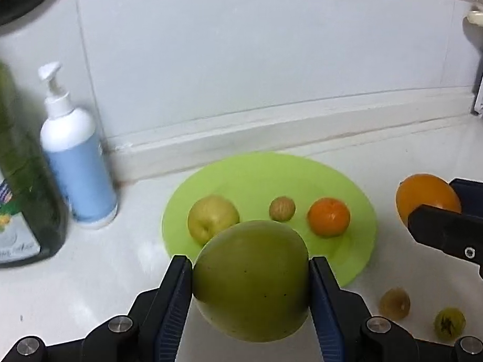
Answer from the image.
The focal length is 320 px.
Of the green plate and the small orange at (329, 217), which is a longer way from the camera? The green plate is deeper.
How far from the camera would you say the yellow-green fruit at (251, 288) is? Close to 100mm.
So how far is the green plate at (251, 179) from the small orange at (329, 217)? About 124mm, straight-line.
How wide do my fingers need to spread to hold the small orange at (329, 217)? I'd put it at 43mm.
